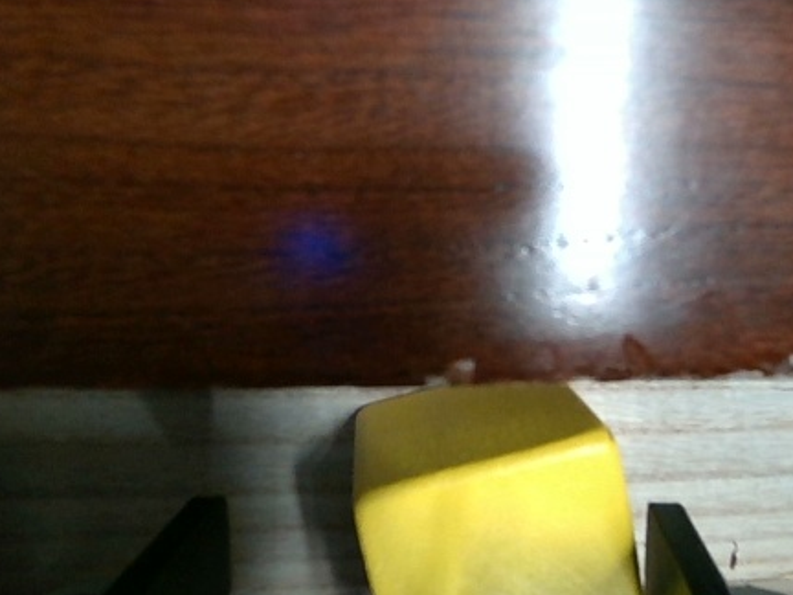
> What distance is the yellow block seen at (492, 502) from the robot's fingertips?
~47 millimetres.
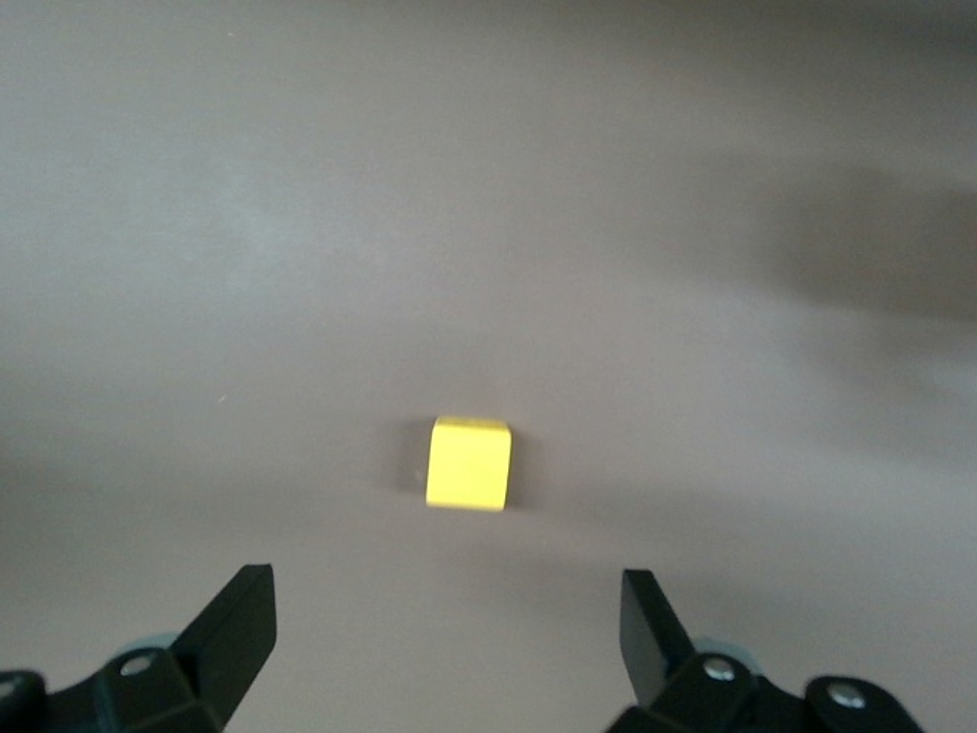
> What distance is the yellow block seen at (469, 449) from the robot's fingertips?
~209 millimetres.
